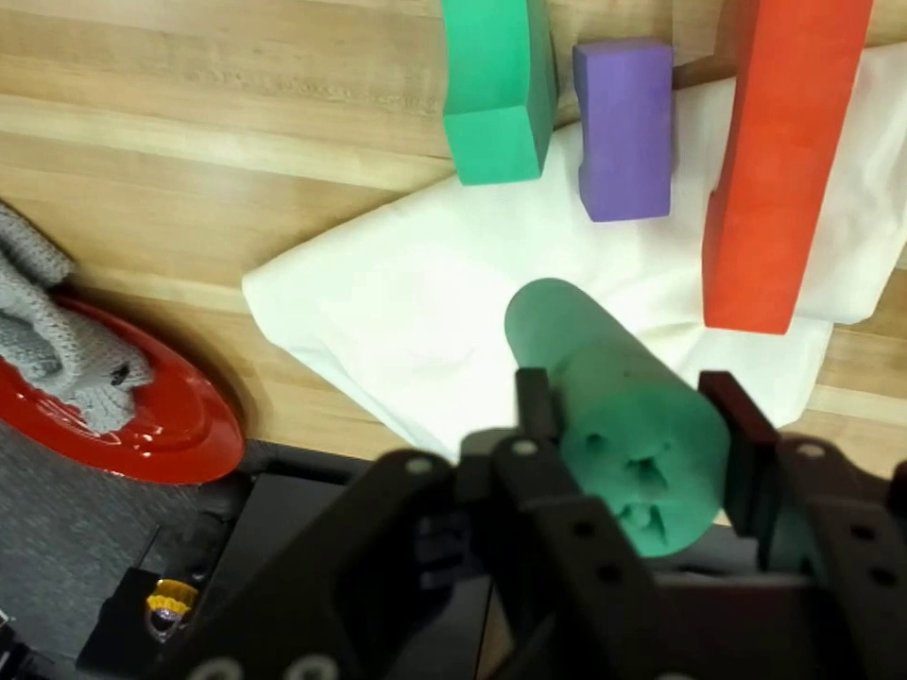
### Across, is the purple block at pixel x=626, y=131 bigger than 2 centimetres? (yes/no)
Yes.

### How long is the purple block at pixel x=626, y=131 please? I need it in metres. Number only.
0.077

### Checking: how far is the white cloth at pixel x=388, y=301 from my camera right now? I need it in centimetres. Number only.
43.0

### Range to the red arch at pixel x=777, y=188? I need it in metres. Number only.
0.267

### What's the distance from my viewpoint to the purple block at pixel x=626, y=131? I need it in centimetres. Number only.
30.5

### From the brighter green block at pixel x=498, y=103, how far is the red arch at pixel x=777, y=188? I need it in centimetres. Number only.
11.5

